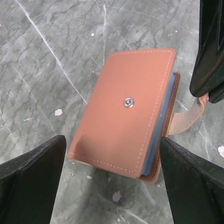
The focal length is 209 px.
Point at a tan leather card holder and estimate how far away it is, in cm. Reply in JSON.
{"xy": [125, 113], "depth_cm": 15.9}
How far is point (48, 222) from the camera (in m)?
0.12
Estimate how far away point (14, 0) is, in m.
0.25
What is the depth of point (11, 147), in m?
0.19
